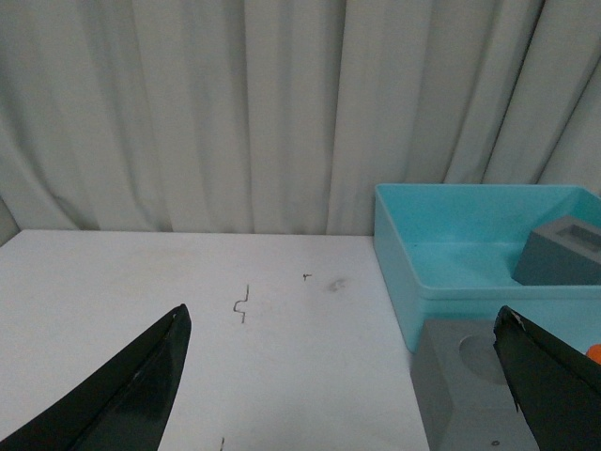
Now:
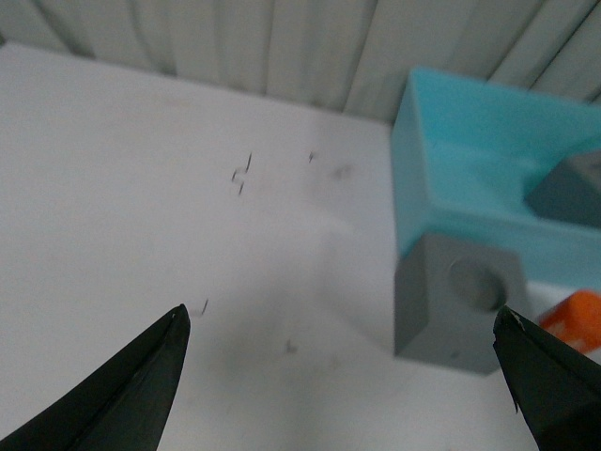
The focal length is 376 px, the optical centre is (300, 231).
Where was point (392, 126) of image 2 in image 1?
[372, 237]
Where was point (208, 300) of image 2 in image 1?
[224, 437]
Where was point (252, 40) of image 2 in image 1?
[235, 190]
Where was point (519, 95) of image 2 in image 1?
[473, 189]
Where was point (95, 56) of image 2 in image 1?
[100, 228]
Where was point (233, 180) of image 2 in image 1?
[235, 311]
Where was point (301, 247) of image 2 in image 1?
[312, 363]
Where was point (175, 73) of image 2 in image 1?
[171, 230]
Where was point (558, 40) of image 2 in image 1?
[487, 142]
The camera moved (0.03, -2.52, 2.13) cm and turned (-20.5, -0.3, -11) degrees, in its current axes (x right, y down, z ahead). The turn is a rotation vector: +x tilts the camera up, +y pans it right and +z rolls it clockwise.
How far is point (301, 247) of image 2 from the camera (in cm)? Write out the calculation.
Match in image 1: (312, 363)
Lens distortion: small
Without the rotation = (312, 363) rotated by (20.5, 0.3, 11) degrees = (302, 224)
Parallax in y = 224 - 247 = -23 px
Pixels from centre = 224 - 231 = -7 px
Depth = (focal length · move down - pixels from centre · move ahead) / parallax = (376 · (-2.52) - (-7) · 2.13) / (-23) = (-947.52 - (-14.91)) / (-23) = -932.61 / (-23) = 40.5 cm
